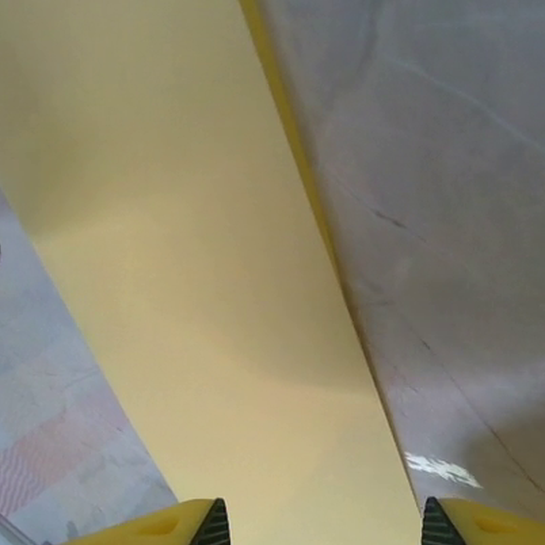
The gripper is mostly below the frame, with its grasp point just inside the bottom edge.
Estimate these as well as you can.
Question: Needed: the hand-frame displacement taking the fingertips to the yellow sheet seen at 119,115.
A. left: 3.9 centimetres; up: 6.4 centimetres; forward: 4.1 centimetres
B. left: 3.9 centimetres; down: 6.4 centimetres; forward: 4.1 centimetres
C. right: 3.9 centimetres; down: 6.4 centimetres; forward: 4.1 centimetres
D. right: 3.9 centimetres; up: 6.4 centimetres; forward: 4.1 centimetres
Answer: A.

